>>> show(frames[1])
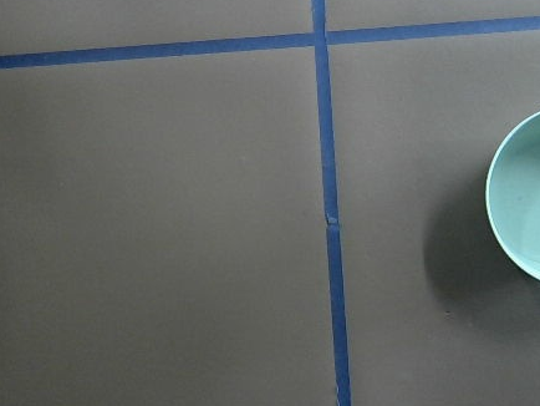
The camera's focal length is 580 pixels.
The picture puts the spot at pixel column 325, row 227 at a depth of 41.8 cm.
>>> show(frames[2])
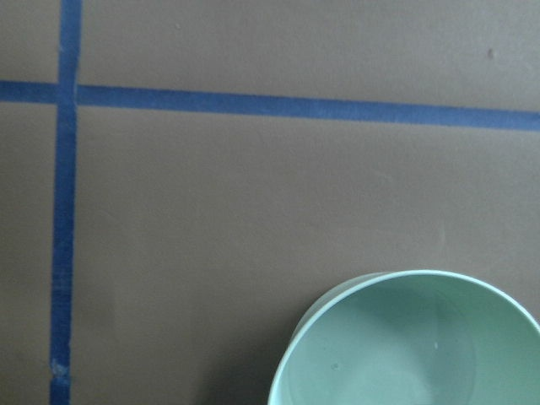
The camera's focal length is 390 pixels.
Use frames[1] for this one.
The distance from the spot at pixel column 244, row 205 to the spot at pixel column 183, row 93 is 9.5 cm.
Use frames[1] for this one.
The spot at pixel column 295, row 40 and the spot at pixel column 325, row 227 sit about 13.9 cm from each other.
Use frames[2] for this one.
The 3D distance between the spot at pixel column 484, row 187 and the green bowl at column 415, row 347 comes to 8.8 cm.
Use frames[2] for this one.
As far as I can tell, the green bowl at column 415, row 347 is 19.7 cm from the camera.
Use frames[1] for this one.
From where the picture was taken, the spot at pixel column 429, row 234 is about 41.1 cm away.
